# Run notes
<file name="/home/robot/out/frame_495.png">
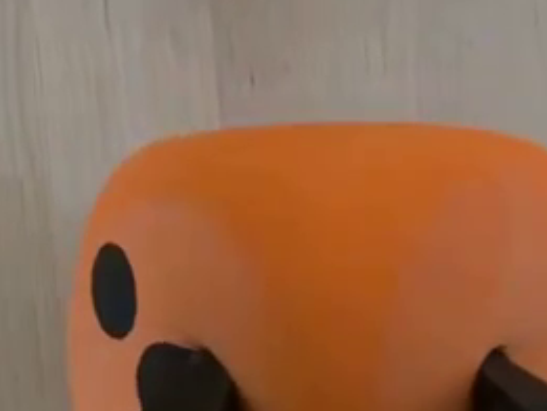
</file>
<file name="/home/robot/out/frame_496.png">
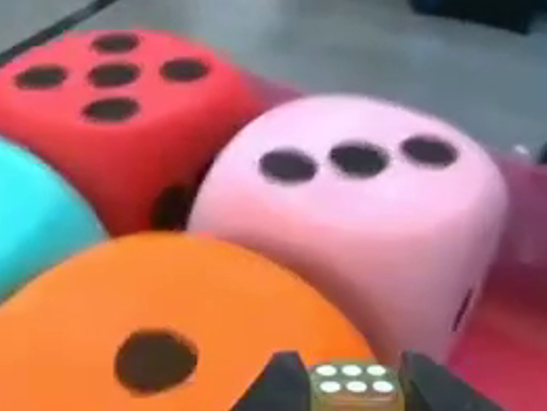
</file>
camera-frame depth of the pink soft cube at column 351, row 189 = 6.9 in.
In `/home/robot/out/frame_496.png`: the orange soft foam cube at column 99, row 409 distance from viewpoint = 4.8 in.
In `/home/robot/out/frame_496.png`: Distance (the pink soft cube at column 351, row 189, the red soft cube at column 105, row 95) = 3.4 in.
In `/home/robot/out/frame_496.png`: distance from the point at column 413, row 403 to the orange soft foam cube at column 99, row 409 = 2.4 in.
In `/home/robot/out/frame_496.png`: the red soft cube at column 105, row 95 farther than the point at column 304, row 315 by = 2.7 in.
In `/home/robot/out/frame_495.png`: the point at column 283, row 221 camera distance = 3.6 in.
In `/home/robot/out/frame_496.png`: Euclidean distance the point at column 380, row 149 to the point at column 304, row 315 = 2.6 in.
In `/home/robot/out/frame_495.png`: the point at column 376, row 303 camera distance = 3.4 in.
